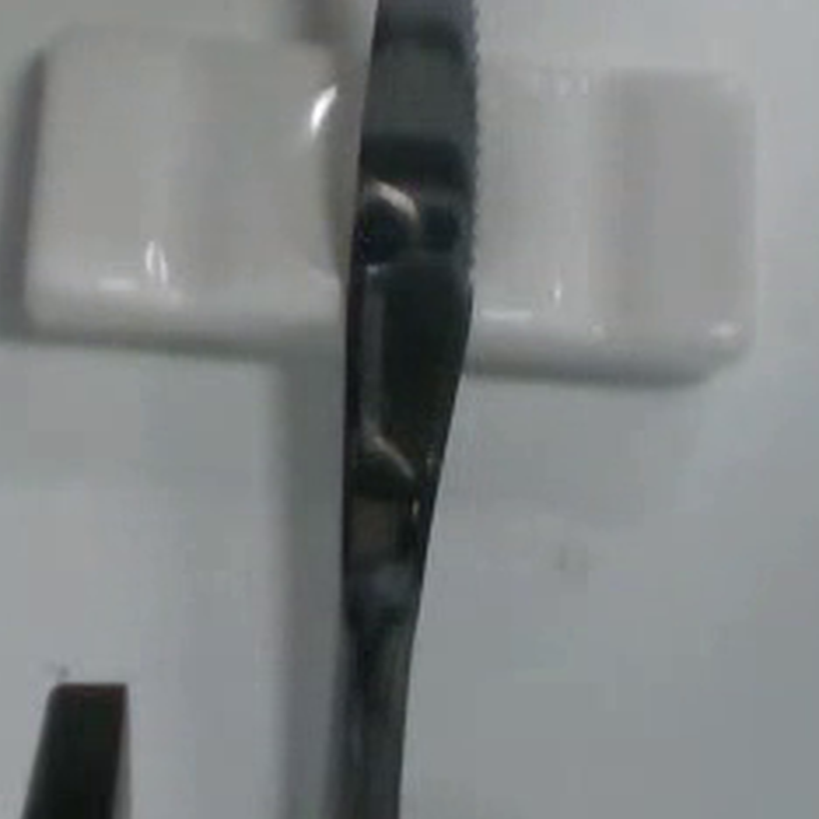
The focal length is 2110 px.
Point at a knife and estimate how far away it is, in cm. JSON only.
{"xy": [404, 264], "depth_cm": 28.5}
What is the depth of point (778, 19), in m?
0.312
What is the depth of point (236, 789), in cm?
29.8
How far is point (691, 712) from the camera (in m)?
0.303
